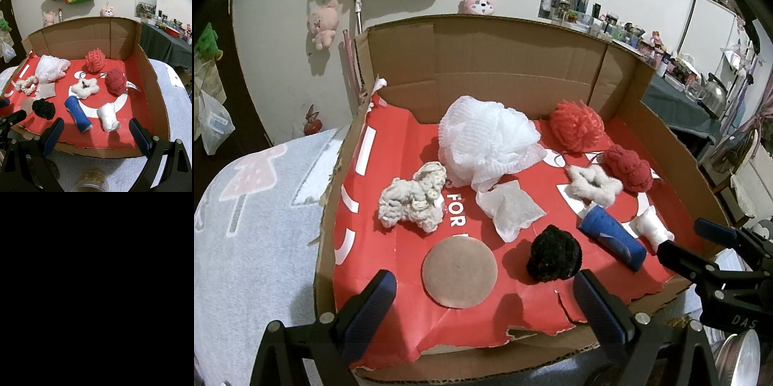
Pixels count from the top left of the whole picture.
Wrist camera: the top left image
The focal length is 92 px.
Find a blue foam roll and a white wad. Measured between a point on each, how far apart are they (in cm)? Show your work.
Blue foam roll: pixel (78, 114), depth ≈ 15.9 cm
White wad: pixel (109, 117), depth ≈ 14.9 cm
Gap in the image plane ≈ 5.4 cm
Depth gap = 15.9 - 14.9 = 1.0 cm
Straight-line distance = √(gap in the image plane² + depth gap²) = √(5.4² + 1.0²) = 5.5 cm
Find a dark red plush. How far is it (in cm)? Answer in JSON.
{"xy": [116, 83], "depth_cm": 18.1}
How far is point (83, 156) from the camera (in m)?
0.10
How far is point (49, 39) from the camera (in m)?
0.23
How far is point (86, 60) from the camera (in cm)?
20.8
